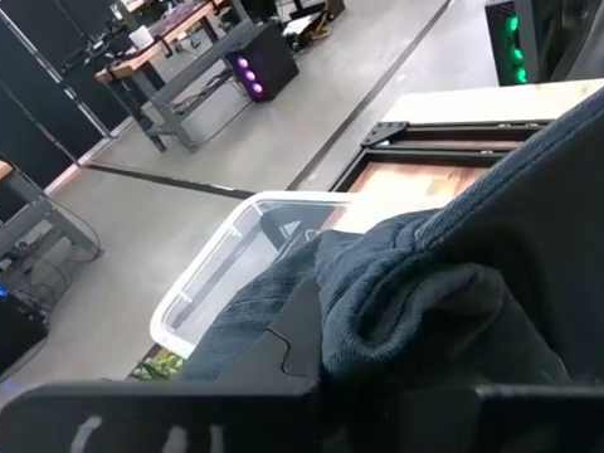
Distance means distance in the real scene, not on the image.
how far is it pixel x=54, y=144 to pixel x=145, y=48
Roughly 1.95 m.
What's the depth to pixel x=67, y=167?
Around 4.37 m.
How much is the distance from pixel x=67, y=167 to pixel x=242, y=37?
About 2.44 m.
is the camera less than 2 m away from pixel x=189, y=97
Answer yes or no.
No.
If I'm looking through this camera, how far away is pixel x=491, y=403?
It's about 0.04 m away.
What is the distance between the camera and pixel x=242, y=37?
That's 3.43 m.
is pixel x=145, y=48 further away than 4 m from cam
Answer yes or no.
No.
